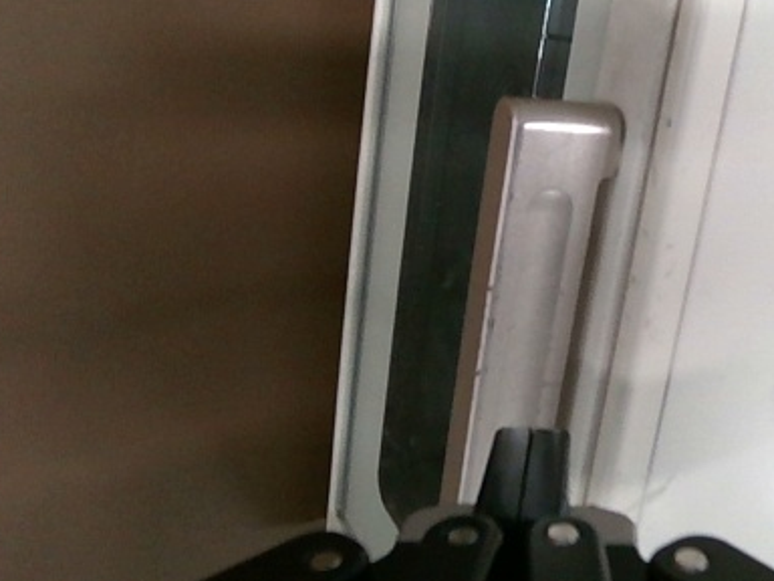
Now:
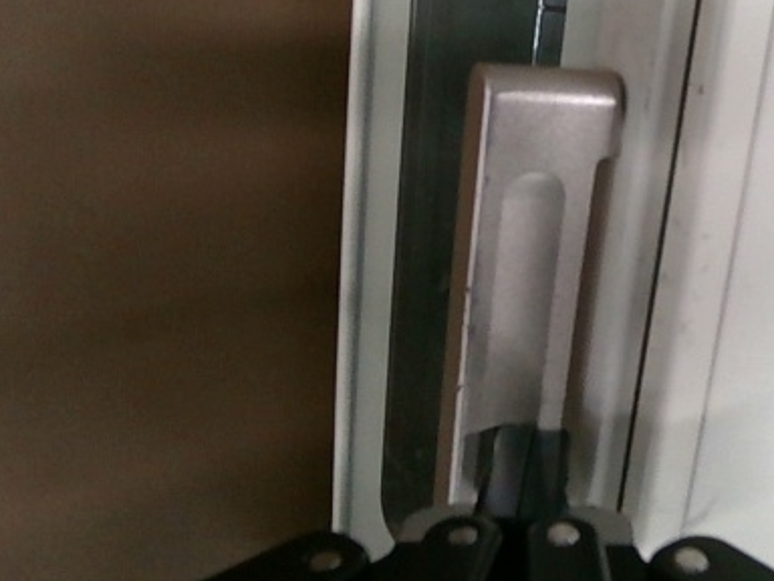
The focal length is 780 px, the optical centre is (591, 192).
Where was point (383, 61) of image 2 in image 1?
[399, 77]
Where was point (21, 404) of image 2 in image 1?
[53, 374]
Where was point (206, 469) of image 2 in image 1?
[215, 444]
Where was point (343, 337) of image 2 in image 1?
[348, 328]
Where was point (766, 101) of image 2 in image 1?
[726, 134]
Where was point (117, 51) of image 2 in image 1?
[159, 57]
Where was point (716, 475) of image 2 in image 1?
[674, 454]
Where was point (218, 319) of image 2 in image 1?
[234, 306]
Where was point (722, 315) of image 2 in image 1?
[683, 314]
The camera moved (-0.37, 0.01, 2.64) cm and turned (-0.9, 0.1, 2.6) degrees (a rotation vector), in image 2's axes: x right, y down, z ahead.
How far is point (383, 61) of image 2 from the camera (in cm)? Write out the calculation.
In image 1: (399, 77)
Lens distortion: small
With the camera's turn undone = (399, 77) rotated by (0.9, -0.1, -2.6) degrees = (392, 73)
Parallax in y = 73 − 61 = 12 px
Pixels from centre = 73 − 192 = -119 px
Depth = (focal length × move down − pixels from centre × move ahead) ÷ parallax = (780 × 0.01 − (-119) × 2.64) ÷ 12 = (7.8 − (-314.16)) ÷ 12 = 321.96 ÷ 12 = 26.8 cm
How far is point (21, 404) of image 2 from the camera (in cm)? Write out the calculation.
In image 1: (53, 374)
Lens distortion: too large to triangulate
Depth by eye ≈ 26.9 cm
